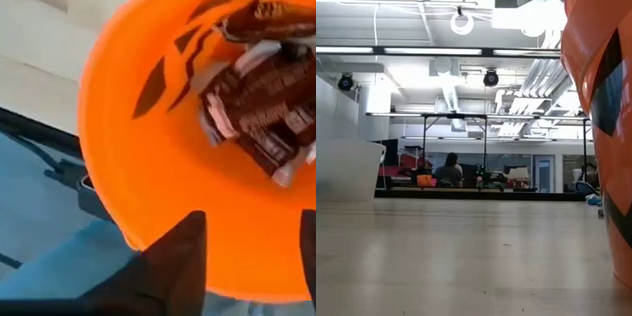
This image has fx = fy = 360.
Estimate the distance from the camera to point x=181, y=286. (in cm) Just the number. Answer: 7.0
How much distance separates the camera from the orange basket @ x=257, y=140? (in cm) Just the number. Answer: 21.8
Can you tell how much farther the camera is from point x=59, y=65 than from point x=290, y=283? (in cm) Just the number. Answer: 14.9
does point x=180, y=22 sit closer to the lens than point x=59, y=0 does
(Y/N) Answer: Y
How far from the camera would you say point x=193, y=241 is? (in cm) Just the number. Answer: 8.3
How far is point x=170, y=247 from where the picture was taken? (in cm) Just the number. Answer: 8.0
Tell me how far it is between point x=59, y=0 and the orange basket @ x=257, y=140. (in cm) Just the number. Answer: 18.5
What is the direct line distance between point x=59, y=65 and point x=181, y=286? (in cm) Just the number. Answer: 27.7
